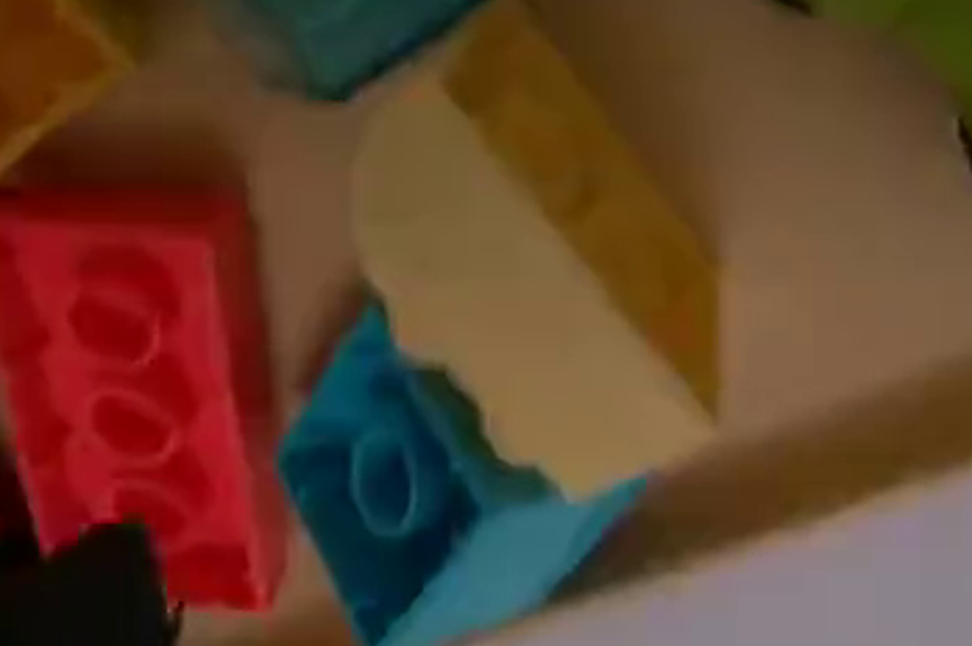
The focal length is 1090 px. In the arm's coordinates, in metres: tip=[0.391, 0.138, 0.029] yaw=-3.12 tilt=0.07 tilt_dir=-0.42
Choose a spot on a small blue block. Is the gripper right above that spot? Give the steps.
Small blue block: pixel (441, 541)
Spot straight below the gripper: (652, 433)
Offset right in the image ≈ -0.027 m
Offset up in the image ≈ -0.025 m
Image right, in the arm's axes = (cos(yaw), sin(yaw)) = (cos(-3.12), sin(-3.12)) = (-1.000, -0.022)
Image up, in the arm's axes = (-sin(yaw), cos(yaw)) = (0.022, -1.000)
Move = offset right · image right + offset up · image up = -0.027 · (-1.000, -0.022) + (-0.025) · (0.022, -1.000) = (0.026, 0.026) m
New position = tip + move = (0.391, 0.138) + (0.026, 0.026) = (0.417, 0.164) m
Distance to move = √(0.026² + 0.026²) = 0.037 m
Lined up (within 0.02 m)? 0.037 ≥ 0.02, so no
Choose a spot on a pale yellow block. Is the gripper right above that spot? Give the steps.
Pale yellow block: pixel (536, 271)
Spot straight below the gripper: (652, 433)
Offset right in the image ≈ -0.012 m
Offset up in the image ≈ 0.019 m
Image right, in the arm's axes = (cos(yaw), sin(yaw)) = (cos(-3.12), sin(-3.12)) = (-1.000, -0.022)
Image up, in the arm's axes = (-sin(yaw), cos(yaw)) = (0.022, -1.000)
Move = offset right · image right + offset up · image up = -0.012 · (-1.000, -0.022) + 0.019 · (0.022, -1.000) = (0.012, -0.019) m
New position = tip + move = (0.391, 0.138) + (0.012, -0.019) = (0.403, 0.119) m
Distance to move = √(0.012² + (-0.019)²) = 0.022 m
Lined up (within 0.02 m)? 0.022 ≥ 0.02, so no
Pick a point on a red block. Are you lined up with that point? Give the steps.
Red block: pixel (115, 293)
Spot straight below the gripper: (652, 433)
Offset right in the image ≈ -0.067 m
Offset up in the image ≈ 0.003 m
Image right, in the arm's axes = (cos(yaw), sin(yaw)) = (cos(-3.12), sin(-3.12)) = (-1.000, -0.022)
Image up, in the arm's axes = (-sin(yaw), cos(yaw)) = (0.022, -1.000)
Move = offset right · image right + offset up · image up = -0.067 · (-1.000, -0.022) + 0.003 · (0.022, -1.000) = (0.067, -0.002) m
New position = tip + move = (0.391, 0.138) + (0.067, -0.002) = (0.458, 0.136) m
Distance to move = √(0.067² + (-0.002)²) = 0.067 m
Lined up (within 0.02 m)? 0.067 ≥ 0.02, so no
